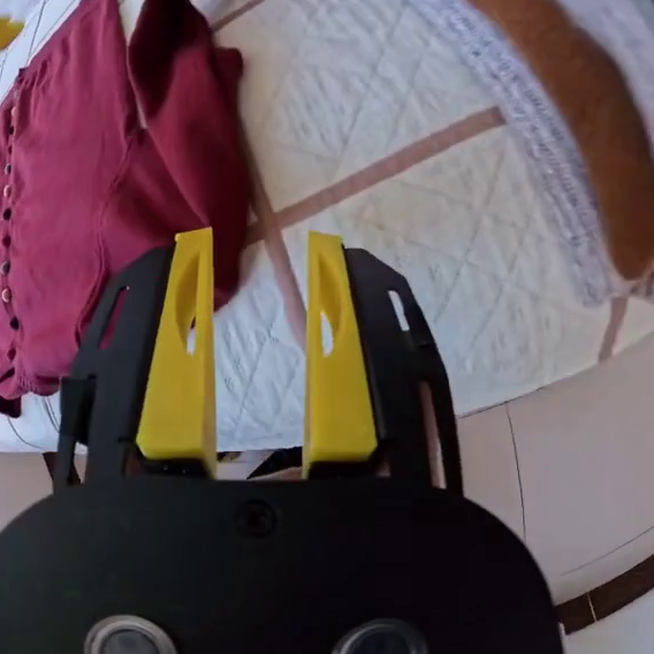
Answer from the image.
**Depth reading at the surface at x=61, y=111?**
Roughly 24.4 cm from the viewpoint.

**Say how far the surface at x=61, y=111 is from the surface at x=506, y=158.**
Approximately 46.6 cm.

**How far does the surface at x=515, y=287 lie from the point of view of this shot?**
Around 16.1 cm.

